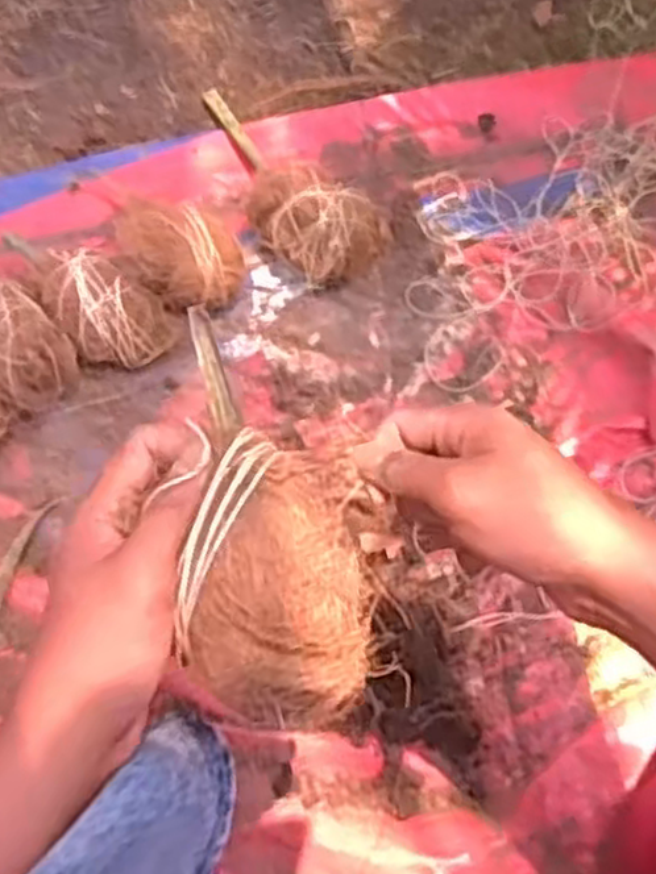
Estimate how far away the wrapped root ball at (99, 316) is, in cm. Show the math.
Edge pixels: (64, 249), (142, 368)
True size ≈ 11.0 cm
Apparent size = √((142 − 64)² + (368 − 249)²) = 142 px
Focal length ≈ 990 px
Depth = focal length × true size ÷ apparent size = 990 × 11.0 ÷ 142 = 76.7 cm
